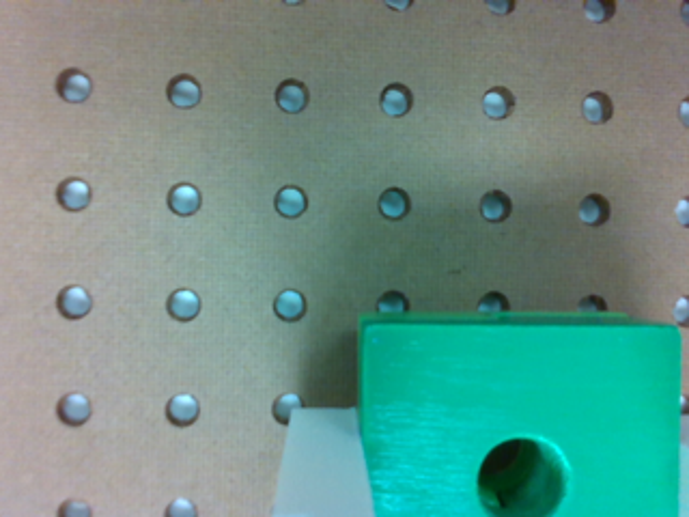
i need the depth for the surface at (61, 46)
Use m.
0.154 m
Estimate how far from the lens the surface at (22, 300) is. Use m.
0.156 m
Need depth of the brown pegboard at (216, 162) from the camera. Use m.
0.158 m
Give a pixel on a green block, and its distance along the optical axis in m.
(522, 410), 0.126 m
